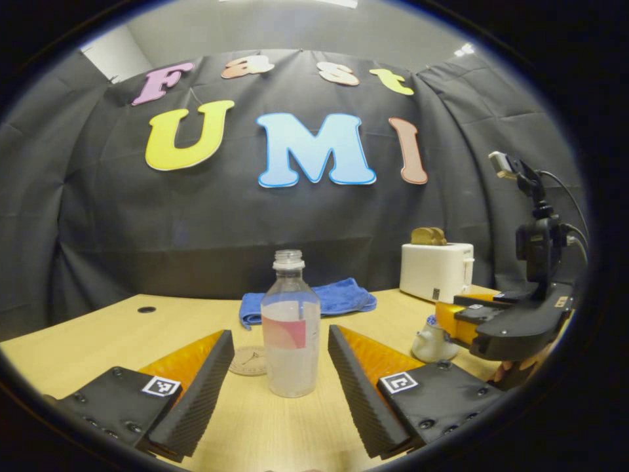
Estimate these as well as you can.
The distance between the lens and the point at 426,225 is 72.4 centimetres.
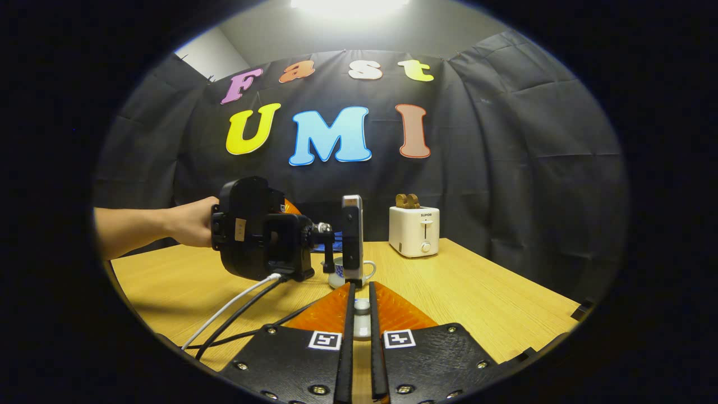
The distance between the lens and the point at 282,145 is 70.7 centimetres.
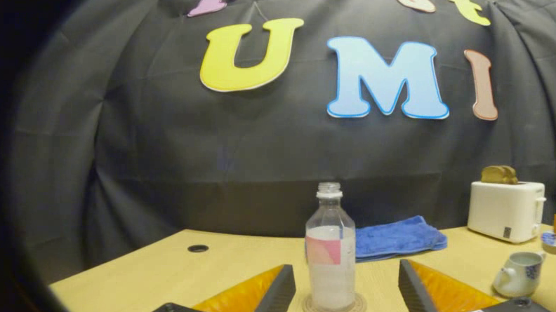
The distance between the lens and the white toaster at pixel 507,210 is 31.3 centimetres.
